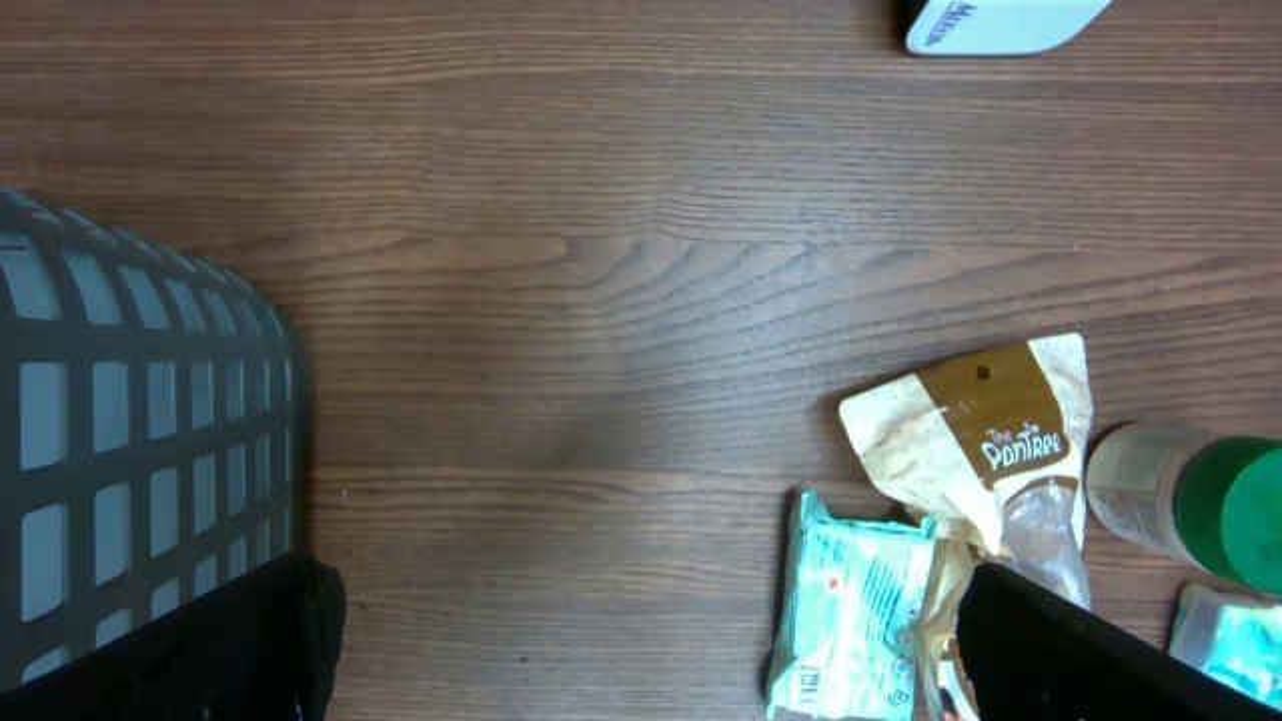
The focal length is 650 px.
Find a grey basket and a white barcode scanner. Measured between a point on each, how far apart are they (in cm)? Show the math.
Grey basket: pixel (153, 369), depth: about 19.7 cm
White barcode scanner: pixel (1022, 31), depth: about 31.9 cm
Gap across the image: about 37.7 cm
Depth gap = 31.9 - 19.7 = 12.2 cm
Straight-line distance = sqrt(gap across the image^2 + depth gap^2) = sqrt(37.7^2 + 12.2^2) = 39.6 cm
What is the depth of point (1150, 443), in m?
0.324
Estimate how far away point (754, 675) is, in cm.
35.4
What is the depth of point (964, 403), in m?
0.315
